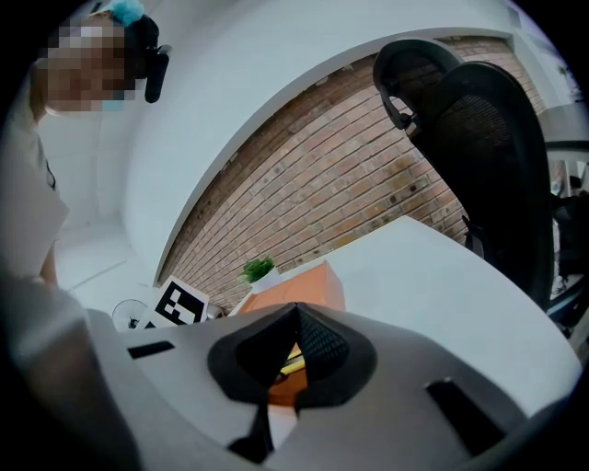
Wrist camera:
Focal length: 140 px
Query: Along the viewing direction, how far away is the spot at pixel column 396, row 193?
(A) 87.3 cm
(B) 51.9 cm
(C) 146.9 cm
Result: (B) 51.9 cm
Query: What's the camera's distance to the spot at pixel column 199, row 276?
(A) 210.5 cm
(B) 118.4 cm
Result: (B) 118.4 cm
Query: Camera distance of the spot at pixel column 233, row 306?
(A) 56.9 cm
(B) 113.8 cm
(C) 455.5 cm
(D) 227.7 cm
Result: (B) 113.8 cm
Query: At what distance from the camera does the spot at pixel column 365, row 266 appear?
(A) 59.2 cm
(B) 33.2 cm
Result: (B) 33.2 cm
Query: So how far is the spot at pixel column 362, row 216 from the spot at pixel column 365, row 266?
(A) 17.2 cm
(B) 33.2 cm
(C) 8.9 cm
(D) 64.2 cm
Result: (B) 33.2 cm
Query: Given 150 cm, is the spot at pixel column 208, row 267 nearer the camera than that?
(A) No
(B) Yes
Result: (B) Yes
